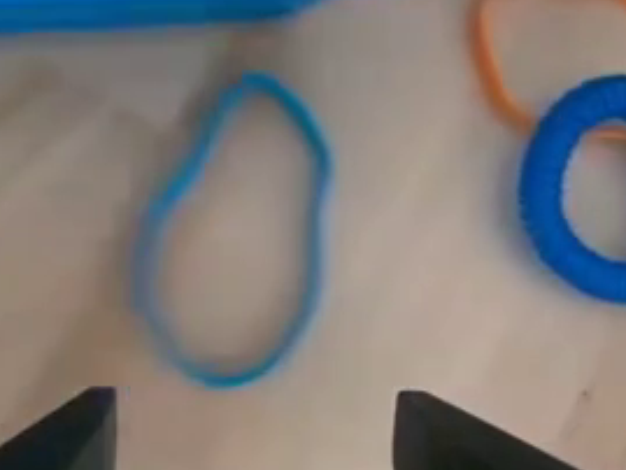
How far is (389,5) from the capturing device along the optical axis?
189 mm

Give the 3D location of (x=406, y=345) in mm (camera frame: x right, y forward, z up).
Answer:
(22, 187, -27)

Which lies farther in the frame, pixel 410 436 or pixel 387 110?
pixel 387 110

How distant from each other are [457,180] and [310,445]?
0.073 m

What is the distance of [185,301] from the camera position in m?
0.174

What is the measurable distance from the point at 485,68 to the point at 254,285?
7.6cm

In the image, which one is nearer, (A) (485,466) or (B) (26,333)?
(A) (485,466)

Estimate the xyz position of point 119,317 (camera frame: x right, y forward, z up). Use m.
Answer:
(-0.045, 0.170, -0.019)

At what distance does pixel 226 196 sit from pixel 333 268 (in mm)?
31

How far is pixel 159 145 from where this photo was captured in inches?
6.85

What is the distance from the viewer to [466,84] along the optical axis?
0.192 meters

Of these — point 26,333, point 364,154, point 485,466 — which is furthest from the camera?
point 364,154

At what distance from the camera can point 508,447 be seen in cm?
8.8

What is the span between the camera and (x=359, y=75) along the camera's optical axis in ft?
0.611

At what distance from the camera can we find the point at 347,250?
184mm

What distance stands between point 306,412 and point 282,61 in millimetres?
83

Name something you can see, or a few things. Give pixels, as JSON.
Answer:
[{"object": "blue coil ring", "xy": [613, 194]}]

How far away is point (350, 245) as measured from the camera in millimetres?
184
